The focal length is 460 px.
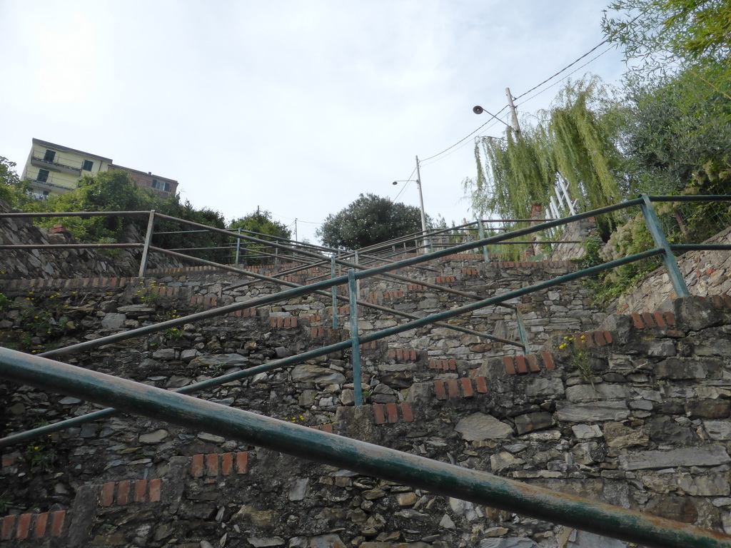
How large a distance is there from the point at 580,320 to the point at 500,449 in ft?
12.7

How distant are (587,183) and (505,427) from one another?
252 inches

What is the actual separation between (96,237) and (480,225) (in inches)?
271

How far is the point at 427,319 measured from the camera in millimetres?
2477

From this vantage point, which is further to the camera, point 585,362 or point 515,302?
point 515,302

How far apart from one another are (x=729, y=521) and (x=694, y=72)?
361 cm

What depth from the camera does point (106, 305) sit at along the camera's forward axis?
421 cm

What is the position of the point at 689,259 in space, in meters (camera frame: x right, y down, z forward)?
(3.20, -0.14, 4.56)

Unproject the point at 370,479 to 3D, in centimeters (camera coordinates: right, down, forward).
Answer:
(3, 99, 223)

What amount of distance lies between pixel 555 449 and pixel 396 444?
79 cm

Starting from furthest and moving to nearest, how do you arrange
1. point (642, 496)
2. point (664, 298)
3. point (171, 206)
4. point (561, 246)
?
1. point (171, 206)
2. point (561, 246)
3. point (664, 298)
4. point (642, 496)

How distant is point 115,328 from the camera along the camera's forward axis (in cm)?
410

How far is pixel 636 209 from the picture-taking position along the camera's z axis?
5828 millimetres

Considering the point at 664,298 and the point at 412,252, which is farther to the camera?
the point at 412,252

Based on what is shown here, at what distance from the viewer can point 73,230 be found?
8156mm

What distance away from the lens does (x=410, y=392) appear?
8.11 feet

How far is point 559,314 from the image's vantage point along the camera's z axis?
224 inches

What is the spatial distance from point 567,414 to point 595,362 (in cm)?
35

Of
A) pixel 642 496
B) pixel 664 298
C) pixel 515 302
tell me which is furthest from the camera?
pixel 515 302

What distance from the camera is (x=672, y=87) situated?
4.77 m

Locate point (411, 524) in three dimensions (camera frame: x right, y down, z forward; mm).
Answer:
(210, 1141, 2111)

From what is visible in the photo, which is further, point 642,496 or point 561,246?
point 561,246

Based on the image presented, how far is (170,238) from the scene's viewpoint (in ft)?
36.1
